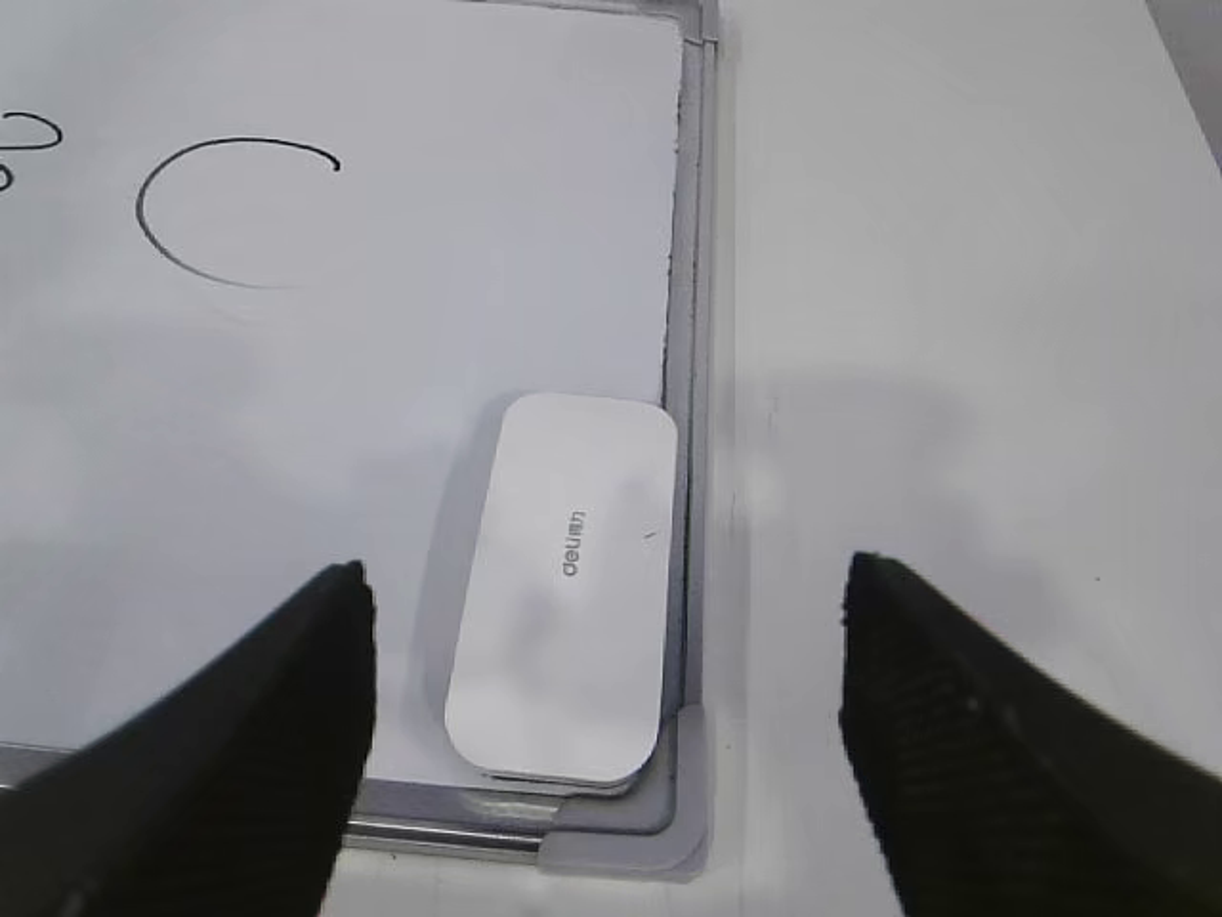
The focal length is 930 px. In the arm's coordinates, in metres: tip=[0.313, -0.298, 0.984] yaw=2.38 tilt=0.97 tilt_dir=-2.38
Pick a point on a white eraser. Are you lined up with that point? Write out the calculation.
White eraser: at (568, 591)
Spot straight below the gripper: (554, 826)
Gap right in the picture ~ 0.001 m
Gap up in the picture ~ 0.062 m
Picture right, in the arm's axes = (cos(yaw), sin(yaw)) = (cos(2.38), sin(2.38)) = (-0.724, 0.690)
Picture up, in the arm's axes = (-sin(yaw), cos(yaw)) = (-0.690, -0.724)
Move = gap right * picture right + gap up * picture up = 0.001 * (-0.724, 0.690) + 0.062 * (-0.690, -0.724) = (-0.044, -0.044) m
New position = tip + move = (0.313, -0.298) + (-0.044, -0.044) = (0.269, -0.342) m
Distance to move = sqrt((-0.044)**2 + (-0.044)**2) = 0.062 m
Lined up (within 0.02 m)? 0.062 >= 0.02, so no
